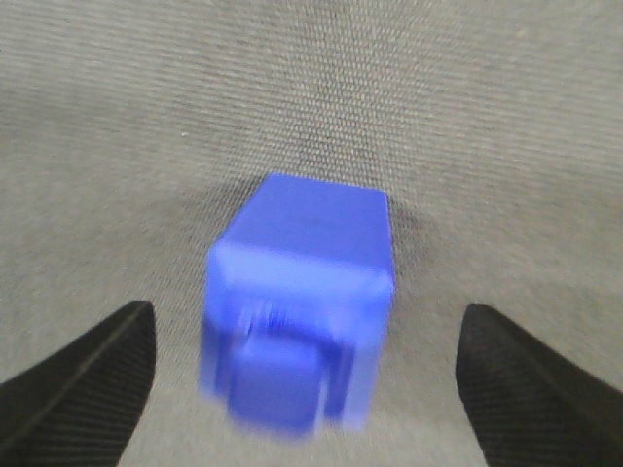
- the spot at (x=504, y=302) camera distance: 0.20 m.
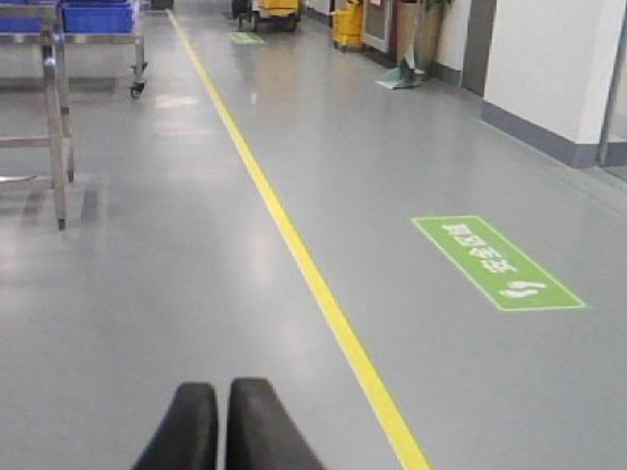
- the spot at (x=252, y=397) camera distance: 0.11 m.
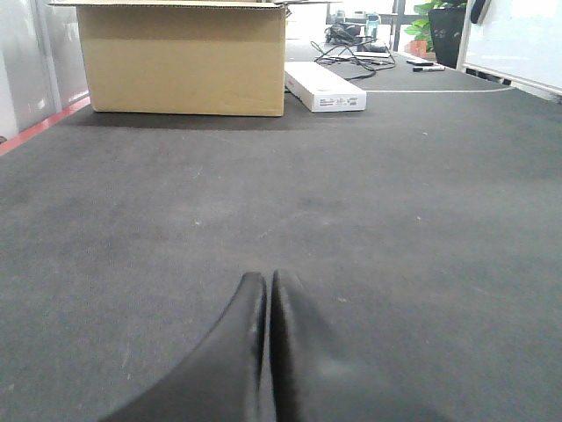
- the spot at (x=253, y=66) camera distance: 1.00 m.
